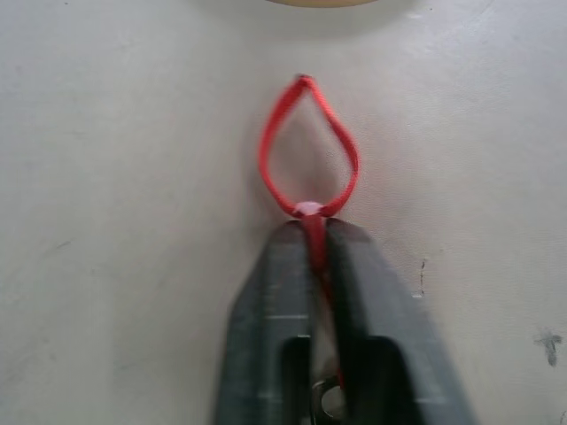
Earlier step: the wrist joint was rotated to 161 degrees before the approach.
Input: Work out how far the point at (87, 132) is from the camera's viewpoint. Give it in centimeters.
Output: 12.0 centimetres
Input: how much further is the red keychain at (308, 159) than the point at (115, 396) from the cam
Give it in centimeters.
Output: 3.2 centimetres
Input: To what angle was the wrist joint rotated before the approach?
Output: 161 degrees
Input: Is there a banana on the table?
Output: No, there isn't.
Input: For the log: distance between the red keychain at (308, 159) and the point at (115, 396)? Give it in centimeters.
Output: 8.6 centimetres
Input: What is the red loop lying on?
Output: A pale, marked surface
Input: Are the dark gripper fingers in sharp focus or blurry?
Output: Blurry
